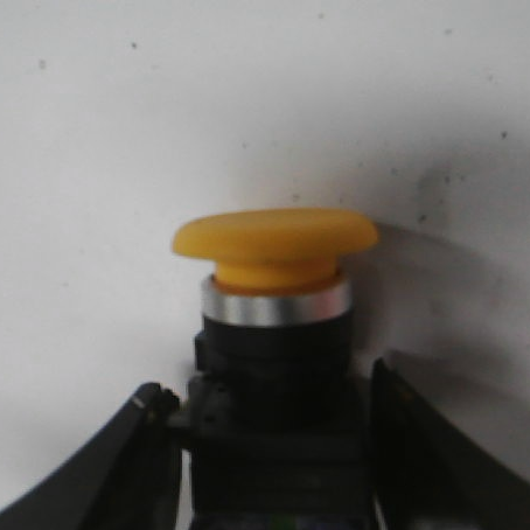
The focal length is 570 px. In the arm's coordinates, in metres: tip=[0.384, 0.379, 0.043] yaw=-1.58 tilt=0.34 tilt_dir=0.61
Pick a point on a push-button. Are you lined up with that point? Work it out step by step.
Push-button: at (274, 339)
Spot straight below the gripper: (276, 424)
Offset right in the picture ≈ 0.003 m
Offset up in the picture ≈ 0.020 m
Picture right, in the arm's axes = (cos(yaw), sin(yaw)) = (cos(-1.58), sin(-1.58)) = (-0.009, -1.000)
Picture up, in the arm's axes = (-sin(yaw), cos(yaw)) = (1.000, -0.009)
Move = offset right · picture right + offset up · picture up = 0.003 · (-0.009, -1.000) + 0.020 · (1.000, -0.009) = (0.020, -0.003) m
Goal = tip + move = (0.384, 0.379) + (0.020, -0.003) = (0.404, 0.376) m
Distance to move = √(0.020² + (-0.003)²) = 0.02022 m
Lined up (within 0.02 m)? 0.02022 ≥ 0.02, so no
